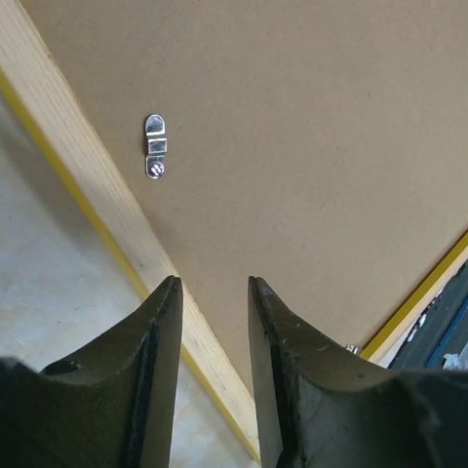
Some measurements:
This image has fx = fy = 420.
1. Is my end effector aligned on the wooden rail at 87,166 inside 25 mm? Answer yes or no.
no
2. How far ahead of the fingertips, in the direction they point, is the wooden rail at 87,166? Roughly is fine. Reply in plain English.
34 mm forward.
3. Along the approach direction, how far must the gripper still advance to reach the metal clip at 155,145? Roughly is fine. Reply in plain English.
That'd be 51 mm.
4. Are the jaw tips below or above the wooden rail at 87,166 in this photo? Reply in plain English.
In the photo, the jaw tips are below the wooden rail at 87,166.
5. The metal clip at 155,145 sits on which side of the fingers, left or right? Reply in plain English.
Hmm, left.
